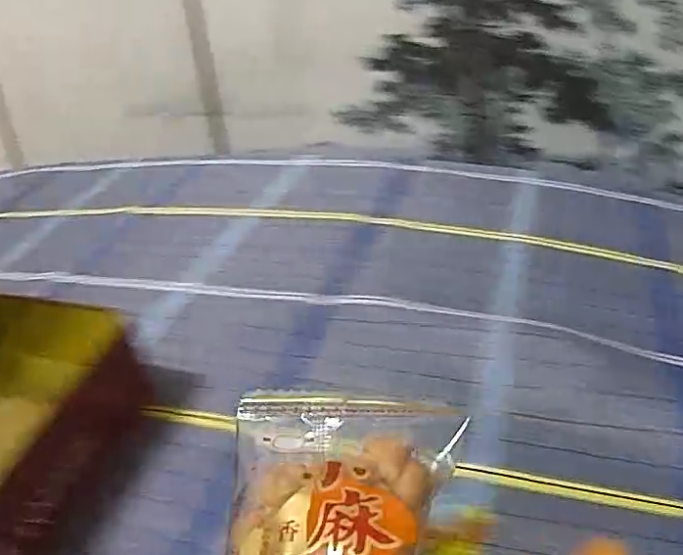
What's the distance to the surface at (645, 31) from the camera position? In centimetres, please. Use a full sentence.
From where the picture was taken, the surface at (645, 31) is about 80.3 cm away.
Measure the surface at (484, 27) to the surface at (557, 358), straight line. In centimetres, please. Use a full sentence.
Taking depth into account, the surface at (484, 27) and the surface at (557, 358) are 72.0 cm apart.
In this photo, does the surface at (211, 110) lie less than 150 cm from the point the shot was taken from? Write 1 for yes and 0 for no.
1
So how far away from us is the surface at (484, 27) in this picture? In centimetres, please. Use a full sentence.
The surface at (484, 27) lies at roughly 86.7 cm from the camera.
